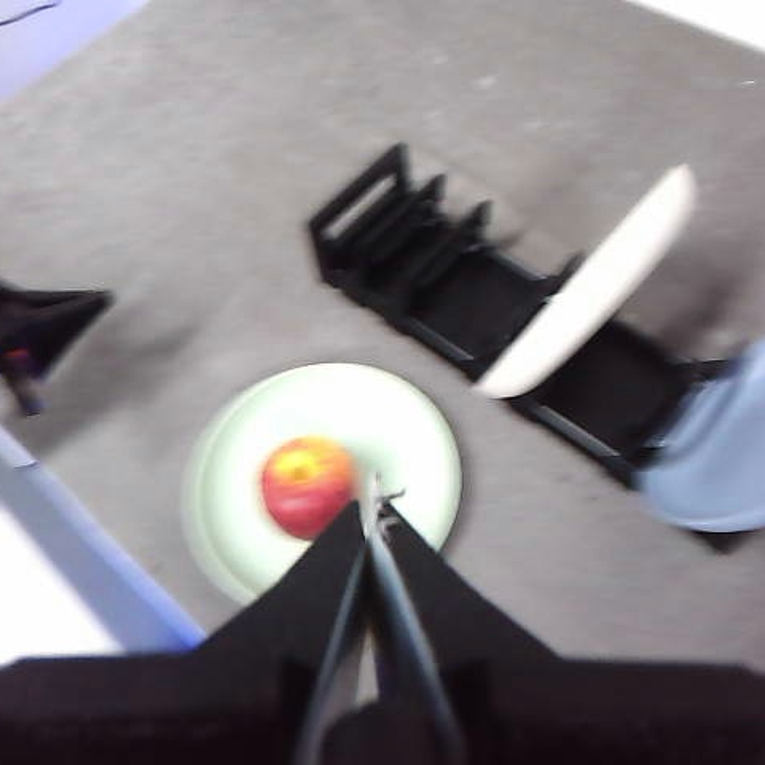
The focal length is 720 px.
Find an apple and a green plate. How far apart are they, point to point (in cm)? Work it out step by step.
Apple: pixel (306, 482), depth ≈ 50.0 cm
Green plate: pixel (356, 405), depth ≈ 58.8 cm
Difference across the image ≈ 6.0 cm
Depth difference = 58.8 − 50.0 = 8.8 cm
Total distance = √(difference across the image² + depth difference²) = √(6.0² + 8.8²) = 10.7 cm
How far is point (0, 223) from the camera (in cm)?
73.0
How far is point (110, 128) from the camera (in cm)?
78.9
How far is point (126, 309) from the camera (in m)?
0.665
